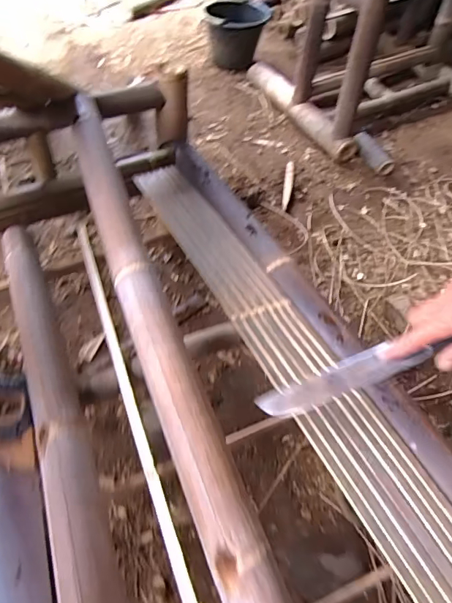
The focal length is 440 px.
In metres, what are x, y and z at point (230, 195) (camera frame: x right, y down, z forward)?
(0.005, -0.222, 0.923)

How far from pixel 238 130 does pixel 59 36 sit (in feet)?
3.710

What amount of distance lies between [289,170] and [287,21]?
898mm

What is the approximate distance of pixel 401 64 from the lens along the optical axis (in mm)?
1782

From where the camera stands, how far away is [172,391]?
1.773 feet

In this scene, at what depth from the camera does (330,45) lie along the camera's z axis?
188.1 cm

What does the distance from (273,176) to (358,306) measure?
56.2 cm

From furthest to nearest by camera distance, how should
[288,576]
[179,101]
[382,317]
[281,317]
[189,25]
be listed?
1. [189,25]
2. [382,317]
3. [179,101]
4. [288,576]
5. [281,317]

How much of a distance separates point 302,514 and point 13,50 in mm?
2200

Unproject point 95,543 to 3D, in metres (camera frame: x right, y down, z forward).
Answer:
(-0.150, 0.276, 0.488)

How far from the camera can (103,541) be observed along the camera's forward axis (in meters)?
0.496

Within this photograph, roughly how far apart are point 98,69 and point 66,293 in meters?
1.178

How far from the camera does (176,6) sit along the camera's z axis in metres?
2.259

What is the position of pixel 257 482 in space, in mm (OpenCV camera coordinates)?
(58, 360, 889)

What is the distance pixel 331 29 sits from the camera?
1.793 m

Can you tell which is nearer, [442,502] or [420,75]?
[442,502]

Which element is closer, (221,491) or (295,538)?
(221,491)

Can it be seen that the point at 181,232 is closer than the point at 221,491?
No

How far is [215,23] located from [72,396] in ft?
5.294

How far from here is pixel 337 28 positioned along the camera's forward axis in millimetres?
1850

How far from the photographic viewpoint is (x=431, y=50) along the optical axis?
178.6 cm

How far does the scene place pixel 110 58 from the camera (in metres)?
1.849

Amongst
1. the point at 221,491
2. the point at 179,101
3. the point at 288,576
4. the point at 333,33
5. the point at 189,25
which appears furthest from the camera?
the point at 189,25
